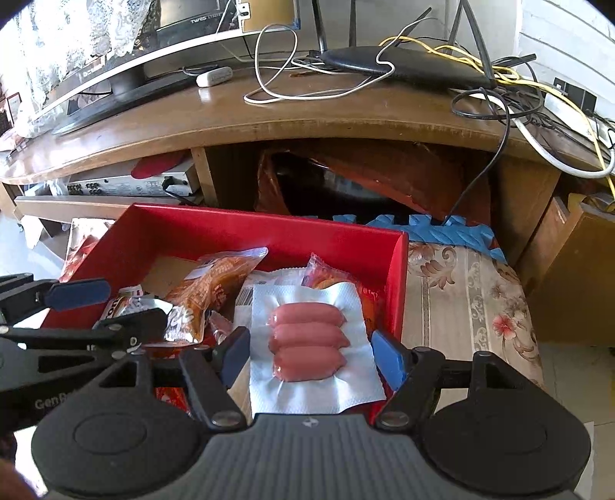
### Which lies at a shorter distance from the camera: pixel 237,175 or pixel 151,278?
Pixel 151,278.

### Check which of pixel 358,221 and pixel 65,305 is farther from the camera.
Pixel 358,221.

### Range to pixel 127,429? Answer in mm.
About 45 mm.

### Given pixel 332,183 and pixel 542,267, return the one farther from the camera.
Pixel 332,183.

